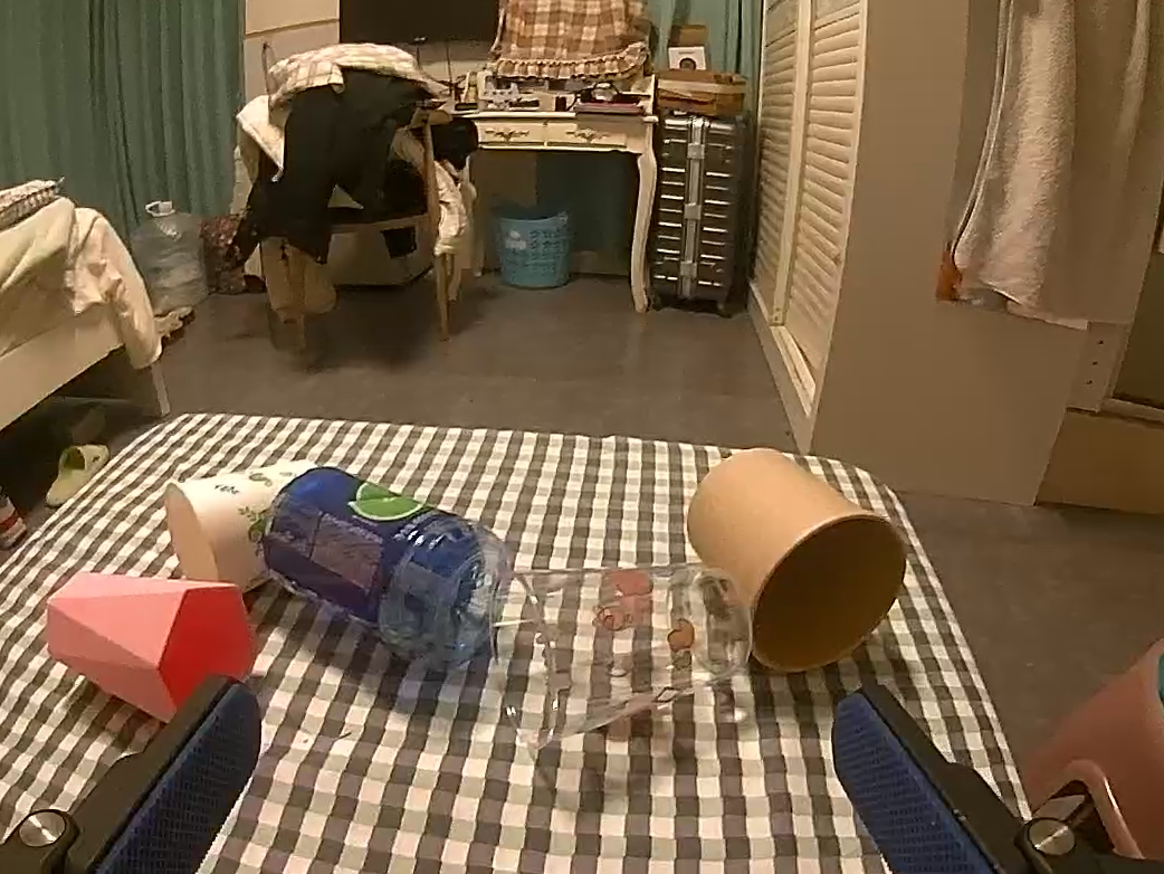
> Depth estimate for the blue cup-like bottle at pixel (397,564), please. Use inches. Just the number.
11.0
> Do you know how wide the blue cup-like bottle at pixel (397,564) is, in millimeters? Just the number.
60
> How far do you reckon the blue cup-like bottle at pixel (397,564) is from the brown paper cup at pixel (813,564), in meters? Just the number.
0.211
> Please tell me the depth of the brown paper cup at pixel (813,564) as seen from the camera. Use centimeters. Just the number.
34.1
